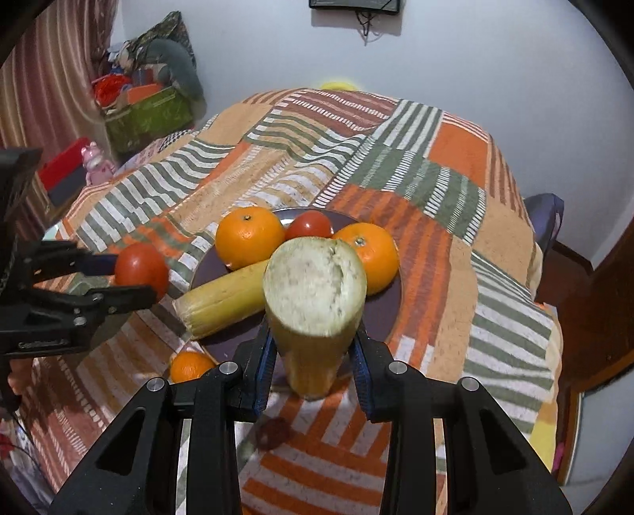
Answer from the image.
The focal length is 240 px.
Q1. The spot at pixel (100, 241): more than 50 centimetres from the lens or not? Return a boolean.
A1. False

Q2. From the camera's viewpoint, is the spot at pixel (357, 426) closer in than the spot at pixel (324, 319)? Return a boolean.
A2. False

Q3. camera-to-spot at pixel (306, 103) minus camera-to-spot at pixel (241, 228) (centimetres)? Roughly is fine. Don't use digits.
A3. Twenty centimetres

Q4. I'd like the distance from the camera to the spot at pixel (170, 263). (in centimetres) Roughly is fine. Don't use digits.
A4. Twenty-four centimetres

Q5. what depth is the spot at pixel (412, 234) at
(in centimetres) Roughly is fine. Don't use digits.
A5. Twenty-eight centimetres

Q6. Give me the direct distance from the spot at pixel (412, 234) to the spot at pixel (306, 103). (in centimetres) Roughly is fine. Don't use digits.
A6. Thirty-three centimetres

